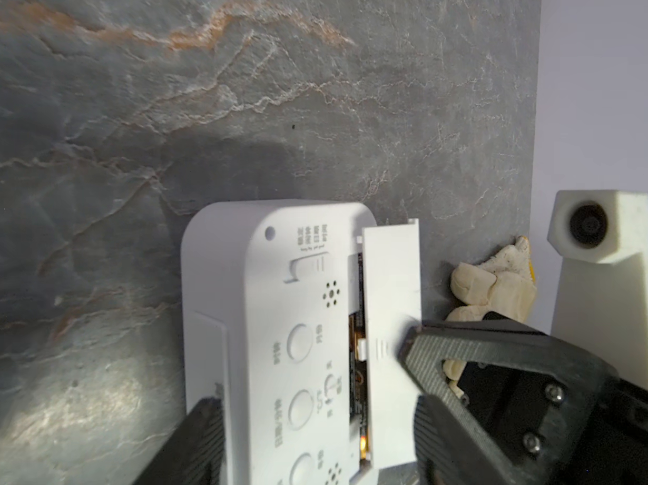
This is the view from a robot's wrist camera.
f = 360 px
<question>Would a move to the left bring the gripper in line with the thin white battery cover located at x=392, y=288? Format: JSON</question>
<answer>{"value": false}</answer>
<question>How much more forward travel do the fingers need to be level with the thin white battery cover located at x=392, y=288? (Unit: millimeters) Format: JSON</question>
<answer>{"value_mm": 46}</answer>
